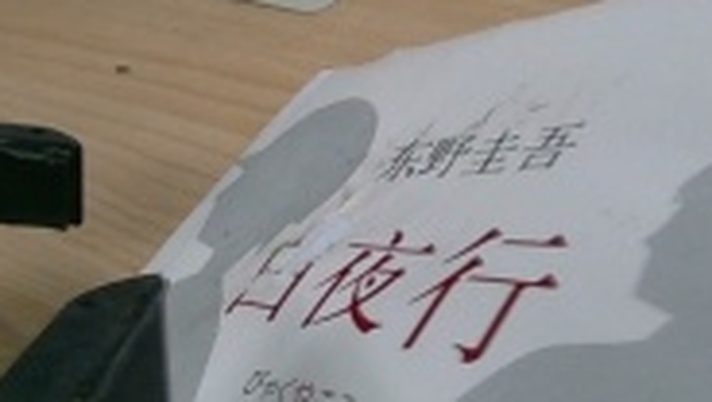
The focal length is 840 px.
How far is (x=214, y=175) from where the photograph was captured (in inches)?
9.76

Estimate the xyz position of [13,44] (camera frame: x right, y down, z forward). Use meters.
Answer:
(-0.148, -0.067, 0.369)

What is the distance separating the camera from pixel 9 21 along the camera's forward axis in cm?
38.8

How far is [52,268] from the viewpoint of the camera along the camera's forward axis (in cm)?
24.6

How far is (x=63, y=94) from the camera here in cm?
32.0

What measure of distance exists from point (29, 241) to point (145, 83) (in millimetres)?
74

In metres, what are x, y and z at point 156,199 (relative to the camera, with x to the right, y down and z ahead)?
(-0.059, 0.000, 0.252)

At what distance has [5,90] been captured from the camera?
1.118 ft

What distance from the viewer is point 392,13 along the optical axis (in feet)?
0.893

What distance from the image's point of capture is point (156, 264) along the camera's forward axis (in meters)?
0.223

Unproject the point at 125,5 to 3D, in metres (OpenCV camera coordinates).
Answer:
(-0.095, -0.080, 0.353)

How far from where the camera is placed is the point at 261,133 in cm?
24.9

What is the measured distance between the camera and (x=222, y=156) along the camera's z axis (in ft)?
0.833
